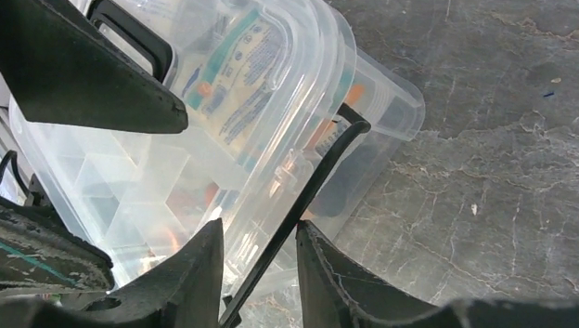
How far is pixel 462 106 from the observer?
233 mm

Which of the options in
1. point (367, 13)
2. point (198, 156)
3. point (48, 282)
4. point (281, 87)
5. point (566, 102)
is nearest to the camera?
point (48, 282)

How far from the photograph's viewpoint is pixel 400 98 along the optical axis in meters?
0.211

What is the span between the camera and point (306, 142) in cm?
14.2

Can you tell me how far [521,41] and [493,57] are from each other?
15 millimetres

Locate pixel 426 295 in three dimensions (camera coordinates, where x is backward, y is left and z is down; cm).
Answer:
(-23.5, -7.9, 7.6)

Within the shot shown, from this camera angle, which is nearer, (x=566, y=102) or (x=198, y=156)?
(x=198, y=156)

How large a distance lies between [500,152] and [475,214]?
0.115 ft

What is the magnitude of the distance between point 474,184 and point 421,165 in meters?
0.031

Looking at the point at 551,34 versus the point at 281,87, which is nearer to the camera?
the point at 281,87

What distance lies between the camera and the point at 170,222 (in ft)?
0.589

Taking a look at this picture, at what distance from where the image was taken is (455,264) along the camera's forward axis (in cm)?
22.8

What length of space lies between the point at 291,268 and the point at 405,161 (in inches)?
4.09

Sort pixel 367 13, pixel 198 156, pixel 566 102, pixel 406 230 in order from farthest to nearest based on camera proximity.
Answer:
pixel 367 13
pixel 406 230
pixel 566 102
pixel 198 156

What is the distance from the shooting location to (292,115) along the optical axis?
13.9cm

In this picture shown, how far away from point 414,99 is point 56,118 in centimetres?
18.2

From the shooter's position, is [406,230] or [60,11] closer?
[60,11]

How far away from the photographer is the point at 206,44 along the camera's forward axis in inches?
6.45

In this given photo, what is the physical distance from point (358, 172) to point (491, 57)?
0.323 ft

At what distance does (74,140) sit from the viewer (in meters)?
0.236

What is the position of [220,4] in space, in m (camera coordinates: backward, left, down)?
(-0.159, 0.027, -0.063)

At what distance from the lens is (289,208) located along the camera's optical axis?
0.147 meters

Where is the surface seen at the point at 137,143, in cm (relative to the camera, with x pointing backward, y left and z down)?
(-19.5, 7.5, -1.0)
